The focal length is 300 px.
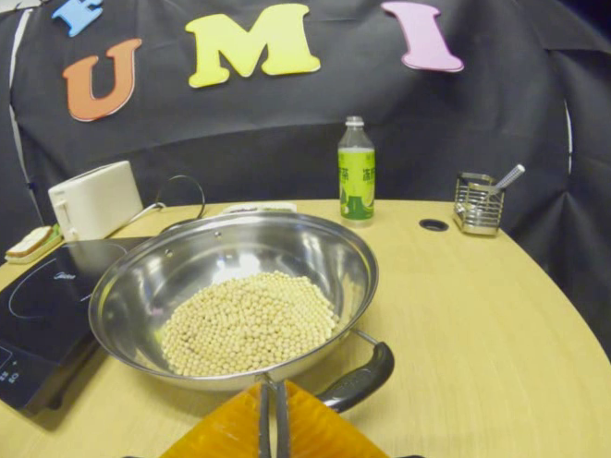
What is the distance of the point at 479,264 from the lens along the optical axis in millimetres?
385

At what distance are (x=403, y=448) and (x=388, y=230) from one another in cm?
41.3

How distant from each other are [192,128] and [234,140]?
12.9 centimetres

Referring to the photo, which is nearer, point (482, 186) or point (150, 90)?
point (482, 186)

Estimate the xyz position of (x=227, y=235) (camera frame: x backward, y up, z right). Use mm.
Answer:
(-370, -7, -98)

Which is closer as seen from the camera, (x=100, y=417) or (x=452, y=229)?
(x=100, y=417)

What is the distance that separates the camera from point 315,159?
0.776 metres

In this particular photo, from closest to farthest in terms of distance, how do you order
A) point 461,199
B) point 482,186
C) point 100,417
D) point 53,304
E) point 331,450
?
point 331,450 < point 100,417 < point 53,304 < point 482,186 < point 461,199

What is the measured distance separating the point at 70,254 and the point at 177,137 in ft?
1.691

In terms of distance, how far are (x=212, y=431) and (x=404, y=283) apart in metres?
0.315

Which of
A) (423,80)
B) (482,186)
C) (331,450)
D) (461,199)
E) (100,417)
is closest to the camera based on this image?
(331,450)

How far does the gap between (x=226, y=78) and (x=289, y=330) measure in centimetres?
74.9

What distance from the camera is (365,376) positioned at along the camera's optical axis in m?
0.149

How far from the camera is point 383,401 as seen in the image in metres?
0.187

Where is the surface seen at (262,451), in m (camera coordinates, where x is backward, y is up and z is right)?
(-0.071, -0.082, -0.012)

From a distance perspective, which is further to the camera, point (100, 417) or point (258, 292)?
point (258, 292)

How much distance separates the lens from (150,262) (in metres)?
0.317

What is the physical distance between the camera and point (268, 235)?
369 mm

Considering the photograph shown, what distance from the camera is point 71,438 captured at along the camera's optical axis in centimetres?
12.1

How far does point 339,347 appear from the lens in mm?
248

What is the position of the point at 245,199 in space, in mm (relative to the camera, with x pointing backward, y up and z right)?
(-829, 96, -167)

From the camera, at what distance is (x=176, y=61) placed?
671 millimetres

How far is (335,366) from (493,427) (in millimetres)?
152
